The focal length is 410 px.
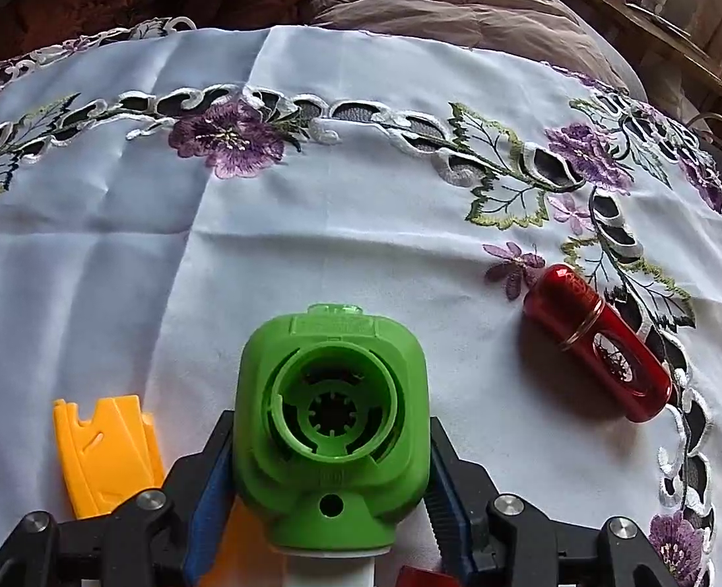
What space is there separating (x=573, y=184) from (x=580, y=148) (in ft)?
0.138

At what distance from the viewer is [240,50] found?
8.64 inches

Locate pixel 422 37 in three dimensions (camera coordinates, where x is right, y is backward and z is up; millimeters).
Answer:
(62, -326, 242)

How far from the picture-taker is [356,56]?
0.754 ft

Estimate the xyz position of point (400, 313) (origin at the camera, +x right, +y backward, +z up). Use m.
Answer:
(0.014, -0.141, -0.007)

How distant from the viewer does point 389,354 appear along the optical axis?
3.70 inches

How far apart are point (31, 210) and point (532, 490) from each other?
236mm

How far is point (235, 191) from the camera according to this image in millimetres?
158

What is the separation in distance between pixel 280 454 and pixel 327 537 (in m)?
0.021

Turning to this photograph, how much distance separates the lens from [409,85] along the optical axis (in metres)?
0.218

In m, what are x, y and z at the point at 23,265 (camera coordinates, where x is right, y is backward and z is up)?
(-0.140, -0.126, 0.015)

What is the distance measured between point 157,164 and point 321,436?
14.6 cm

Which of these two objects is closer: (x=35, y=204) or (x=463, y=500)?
(x=463, y=500)

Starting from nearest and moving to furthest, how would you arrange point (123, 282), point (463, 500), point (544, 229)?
point (463, 500)
point (123, 282)
point (544, 229)

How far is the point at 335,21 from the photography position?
350 mm

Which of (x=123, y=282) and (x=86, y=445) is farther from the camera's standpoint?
(x=123, y=282)

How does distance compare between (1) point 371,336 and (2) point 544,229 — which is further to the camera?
(2) point 544,229

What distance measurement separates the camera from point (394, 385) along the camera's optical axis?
0.092m

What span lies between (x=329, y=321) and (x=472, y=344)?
0.205ft

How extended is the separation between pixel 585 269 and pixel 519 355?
0.062 m

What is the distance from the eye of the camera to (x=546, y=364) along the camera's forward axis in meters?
0.140

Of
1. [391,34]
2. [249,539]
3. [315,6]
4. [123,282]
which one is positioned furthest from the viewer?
[315,6]

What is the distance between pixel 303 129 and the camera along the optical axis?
0.604 feet
